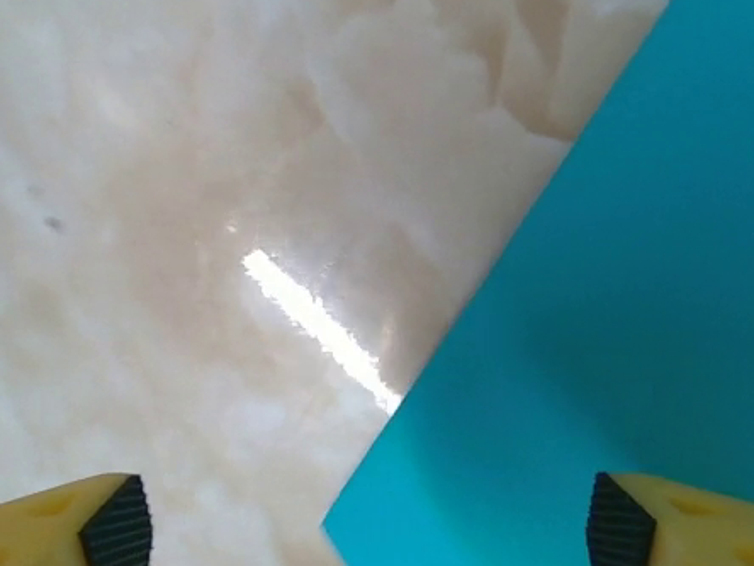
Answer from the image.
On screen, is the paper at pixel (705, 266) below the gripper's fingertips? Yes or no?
no
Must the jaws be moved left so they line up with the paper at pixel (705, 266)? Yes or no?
no
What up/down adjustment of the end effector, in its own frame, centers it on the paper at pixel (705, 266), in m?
up: 0.024
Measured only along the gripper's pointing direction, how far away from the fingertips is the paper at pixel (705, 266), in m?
0.027
